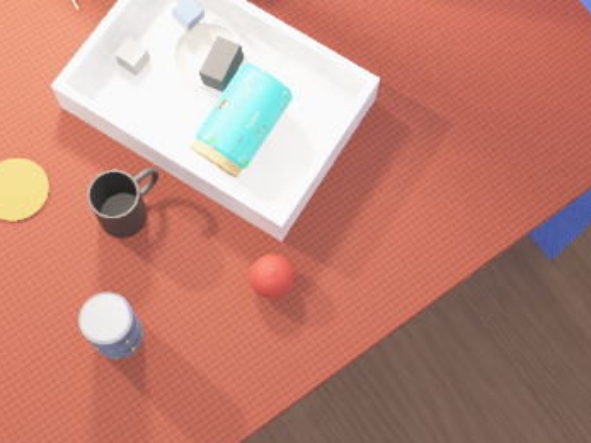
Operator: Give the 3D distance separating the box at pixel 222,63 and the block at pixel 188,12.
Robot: Approx. 0.10m.
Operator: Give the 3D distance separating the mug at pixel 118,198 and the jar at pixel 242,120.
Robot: Approx. 0.22m.
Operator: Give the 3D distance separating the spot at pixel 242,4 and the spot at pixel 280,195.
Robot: Approx. 0.28m.
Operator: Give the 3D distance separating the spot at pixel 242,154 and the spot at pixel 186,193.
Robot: Approx. 0.12m.
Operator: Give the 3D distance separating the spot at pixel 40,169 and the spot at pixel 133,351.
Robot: Approx. 0.30m.
